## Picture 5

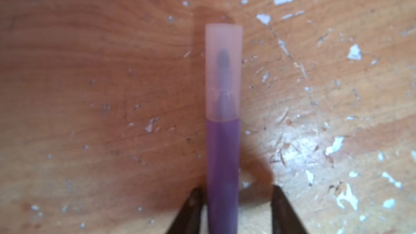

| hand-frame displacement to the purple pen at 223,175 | 0.4 cm to the left, then 1.9 cm up, then 0.3 cm back |
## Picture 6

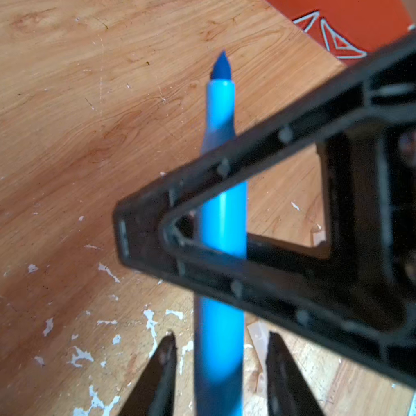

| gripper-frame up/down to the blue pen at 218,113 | 6.9 cm up |
